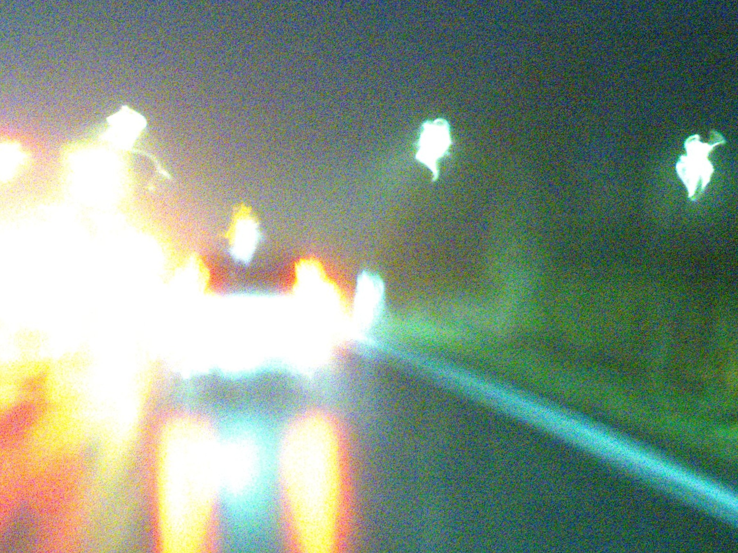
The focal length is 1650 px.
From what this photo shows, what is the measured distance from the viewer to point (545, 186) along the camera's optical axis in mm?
30590

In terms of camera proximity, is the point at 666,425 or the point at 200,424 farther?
the point at 200,424

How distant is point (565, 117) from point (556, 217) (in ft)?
7.87

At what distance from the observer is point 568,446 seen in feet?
42.1

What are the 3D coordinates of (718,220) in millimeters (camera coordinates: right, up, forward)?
(4899, 775, 23180)

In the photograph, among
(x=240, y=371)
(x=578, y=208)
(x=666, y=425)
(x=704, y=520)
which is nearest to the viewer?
(x=704, y=520)

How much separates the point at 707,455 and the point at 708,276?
1057cm

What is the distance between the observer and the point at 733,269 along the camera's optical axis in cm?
2136

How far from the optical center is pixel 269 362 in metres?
15.6

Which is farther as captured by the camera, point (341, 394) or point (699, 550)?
point (341, 394)

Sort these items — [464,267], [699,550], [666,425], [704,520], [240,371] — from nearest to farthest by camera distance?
[699,550] → [704,520] → [666,425] → [240,371] → [464,267]

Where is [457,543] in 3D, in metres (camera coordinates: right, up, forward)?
(0.47, -1.40, 8.73)

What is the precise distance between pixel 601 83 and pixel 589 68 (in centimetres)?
38

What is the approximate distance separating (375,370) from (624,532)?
6.78 m

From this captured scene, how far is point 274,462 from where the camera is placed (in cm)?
1565

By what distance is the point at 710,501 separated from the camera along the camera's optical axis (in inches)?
409

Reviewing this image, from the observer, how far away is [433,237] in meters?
42.9

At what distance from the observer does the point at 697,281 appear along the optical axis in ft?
77.3

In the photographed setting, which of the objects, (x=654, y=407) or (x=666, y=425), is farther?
(x=654, y=407)

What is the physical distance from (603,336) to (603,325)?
26 centimetres

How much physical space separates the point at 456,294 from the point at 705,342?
1431cm

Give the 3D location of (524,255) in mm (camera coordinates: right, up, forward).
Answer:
(2919, 390, 31101)

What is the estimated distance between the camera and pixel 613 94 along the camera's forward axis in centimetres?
3123
